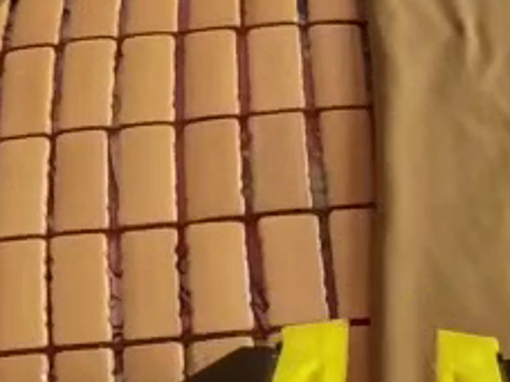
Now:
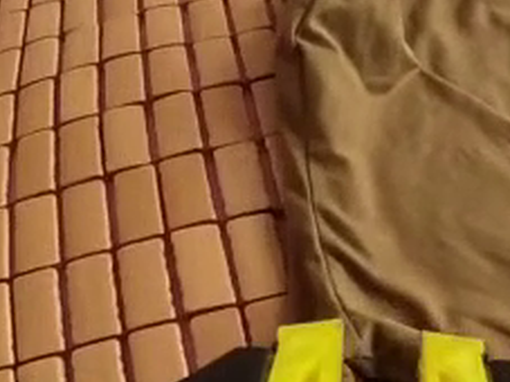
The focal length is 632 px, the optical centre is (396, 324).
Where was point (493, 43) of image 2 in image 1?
out of view
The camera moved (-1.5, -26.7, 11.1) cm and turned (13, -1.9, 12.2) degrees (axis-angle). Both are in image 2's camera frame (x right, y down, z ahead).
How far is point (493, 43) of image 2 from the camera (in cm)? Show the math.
Same point in image 1: out of view, so can't triangulate
Estimated depth: about 31.6 cm
